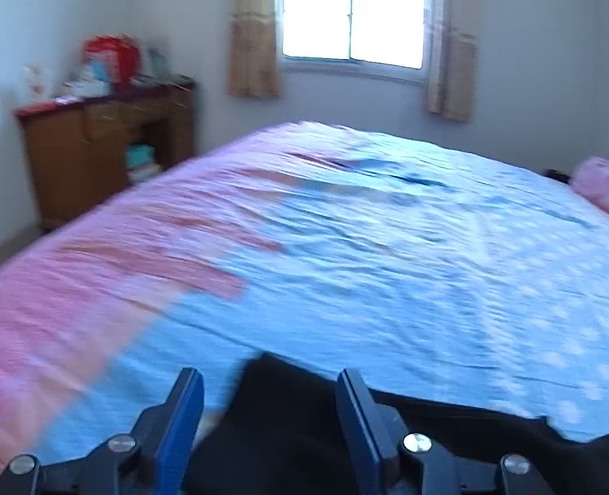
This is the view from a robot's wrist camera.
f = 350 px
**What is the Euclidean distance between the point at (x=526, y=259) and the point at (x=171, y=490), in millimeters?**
I'd say 607 millimeters.

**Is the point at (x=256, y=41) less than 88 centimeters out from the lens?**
No

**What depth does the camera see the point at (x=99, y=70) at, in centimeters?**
I'd say 168.4 centimeters.

